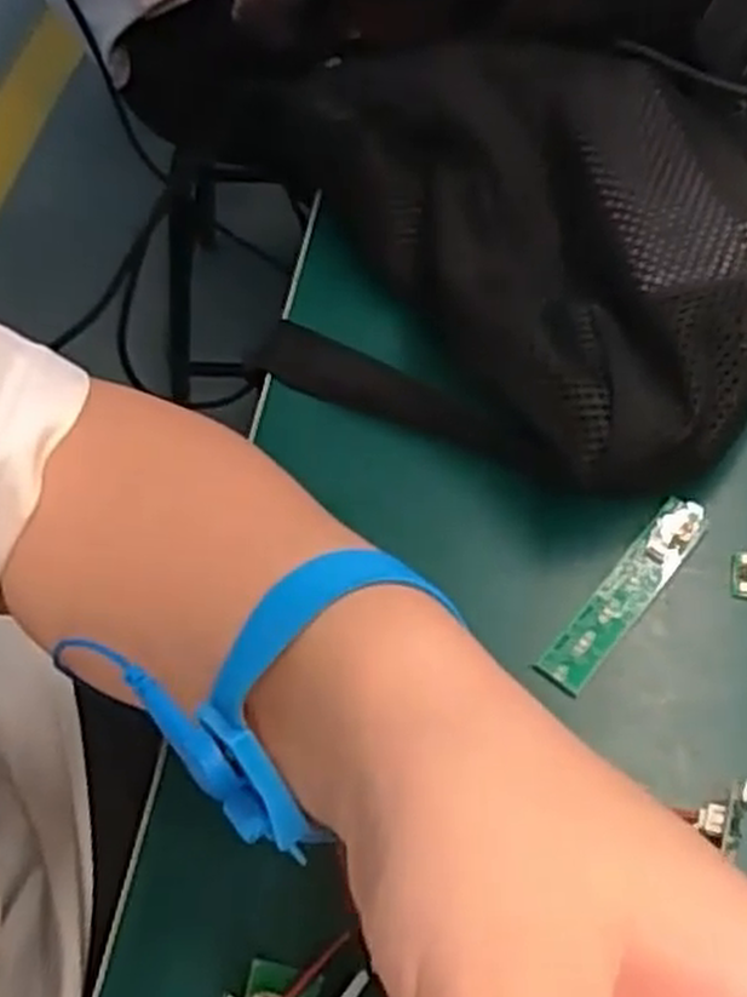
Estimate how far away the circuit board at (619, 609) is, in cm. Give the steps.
Opposite edges: (698, 502), (554, 683)
Physical span ≈ 8.1 cm
Span in the image = √((698 − 554)² + (683 − 502)²) = 231 px
Focal length ≈ 970 px
Distance = focal length × physical span ÷ span in the image = 970 × 8.1 ÷ 231 = 34.0 cm
